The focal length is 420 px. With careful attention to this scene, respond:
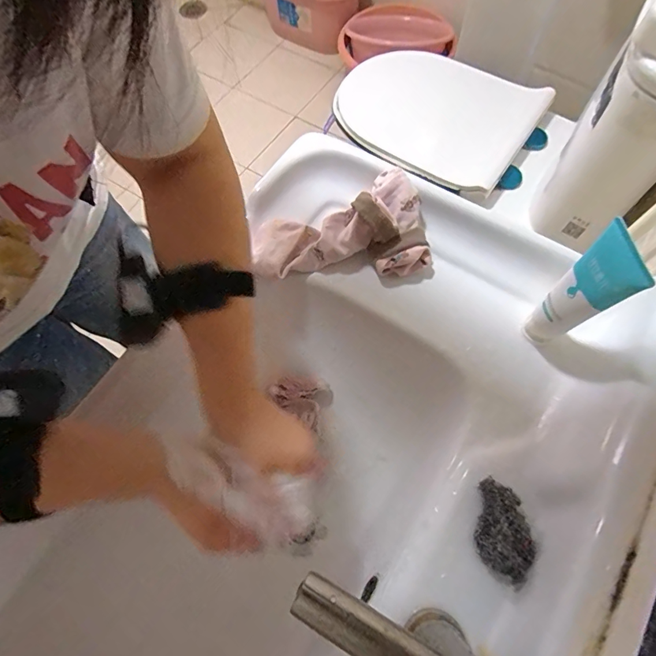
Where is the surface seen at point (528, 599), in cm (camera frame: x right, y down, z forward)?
(16.9, 22.9, 35.6)

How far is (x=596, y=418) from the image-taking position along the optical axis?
0.389m

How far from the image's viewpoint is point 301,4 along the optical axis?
5.274 feet

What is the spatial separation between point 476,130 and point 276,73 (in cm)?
114.1

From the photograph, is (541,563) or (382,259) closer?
(541,563)

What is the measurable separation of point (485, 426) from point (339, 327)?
19.8 centimetres

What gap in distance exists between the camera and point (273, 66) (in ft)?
6.119

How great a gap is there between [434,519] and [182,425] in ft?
0.865

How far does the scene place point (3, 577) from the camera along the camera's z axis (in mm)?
388

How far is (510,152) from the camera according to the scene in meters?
1.099

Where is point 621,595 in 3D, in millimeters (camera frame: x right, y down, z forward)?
(206, 188, 296)

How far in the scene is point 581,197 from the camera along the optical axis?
773 mm

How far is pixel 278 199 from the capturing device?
0.525 metres

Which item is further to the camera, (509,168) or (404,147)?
(404,147)

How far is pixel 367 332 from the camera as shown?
19.87 inches

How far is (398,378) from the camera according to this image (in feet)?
1.647

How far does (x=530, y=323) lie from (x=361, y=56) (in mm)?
1424

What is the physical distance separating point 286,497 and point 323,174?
381mm

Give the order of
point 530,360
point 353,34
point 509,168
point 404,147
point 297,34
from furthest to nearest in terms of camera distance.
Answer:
point 297,34 > point 353,34 > point 404,147 > point 509,168 > point 530,360

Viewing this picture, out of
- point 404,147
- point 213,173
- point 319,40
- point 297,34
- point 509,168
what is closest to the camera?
point 213,173

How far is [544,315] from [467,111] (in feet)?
2.912

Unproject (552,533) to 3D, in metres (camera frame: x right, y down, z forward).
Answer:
(0.198, 0.180, 0.370)

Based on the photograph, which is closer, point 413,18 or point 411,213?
point 411,213
